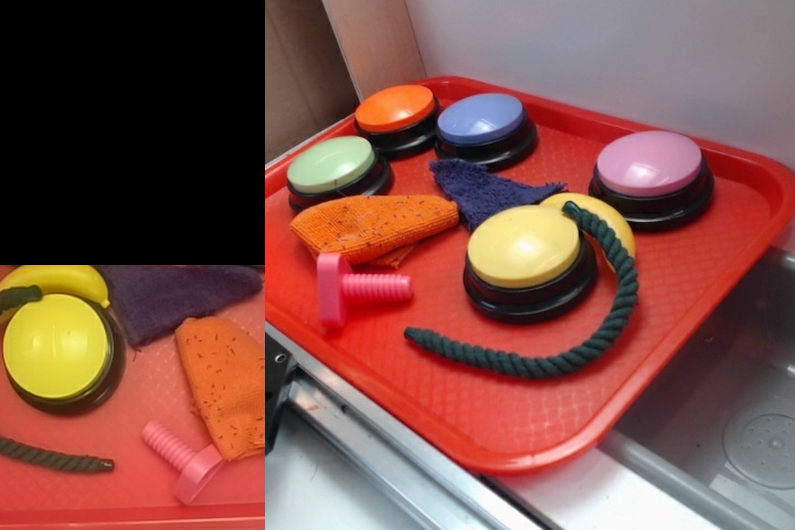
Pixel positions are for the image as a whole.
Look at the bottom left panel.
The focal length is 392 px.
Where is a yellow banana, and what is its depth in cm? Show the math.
Position in the image: (51, 273)
Opposite edges: (8, 273), (106, 285)
Size in pixels = √((106 - 8)² + (285 - 273)²) = 99 px
Actual size ≈ 6.8 cm
Distance = focal length × actual size / size in pixels = 392 × 6.8 / 99 = 26.9 cm
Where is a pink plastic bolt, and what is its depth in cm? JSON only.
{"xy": [181, 459], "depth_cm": 26.6}
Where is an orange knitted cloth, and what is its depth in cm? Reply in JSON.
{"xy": [252, 393], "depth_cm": 26.2}
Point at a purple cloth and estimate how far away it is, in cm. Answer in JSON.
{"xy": [165, 288], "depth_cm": 27.8}
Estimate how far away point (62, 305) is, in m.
0.254
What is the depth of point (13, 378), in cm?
25.8
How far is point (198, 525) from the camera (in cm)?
28.1
